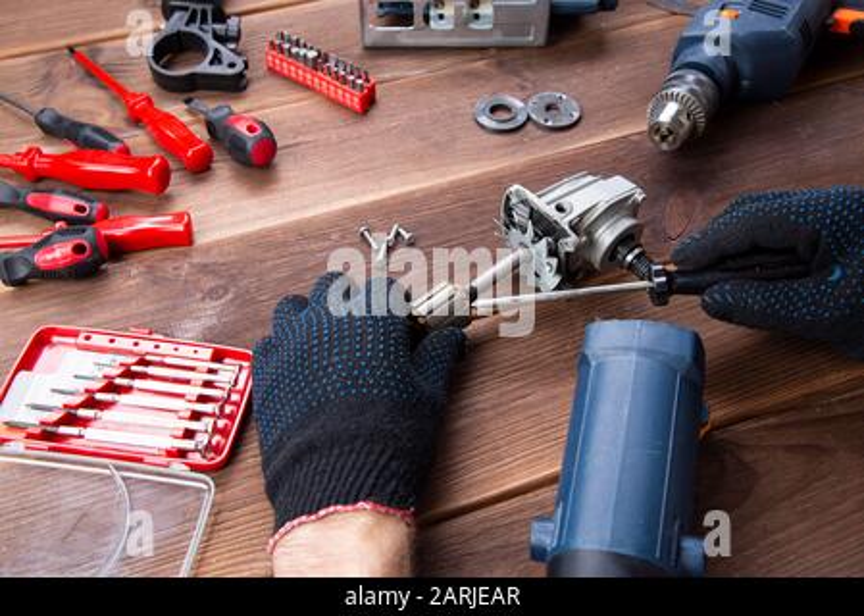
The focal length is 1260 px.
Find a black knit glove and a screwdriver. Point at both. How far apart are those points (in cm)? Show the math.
Black knit glove: at (347, 403), depth ≈ 90.5 cm
Screwdriver: at (129, 418), depth ≈ 95.2 cm
Difference in the image plane ≈ 16.8 cm
Depth difference = 95.2 − 90.5 = 4.7 cm
Distance = √(difference in the image plane² + depth difference²) = √(16.8² + 4.7²) = 17.4 cm
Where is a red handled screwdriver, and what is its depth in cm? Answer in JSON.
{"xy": [154, 120], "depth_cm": 114.9}
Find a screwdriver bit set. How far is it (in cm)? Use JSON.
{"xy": [322, 72], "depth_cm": 119.5}
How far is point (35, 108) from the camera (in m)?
1.182
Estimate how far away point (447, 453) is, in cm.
94.6
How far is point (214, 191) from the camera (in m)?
1.118
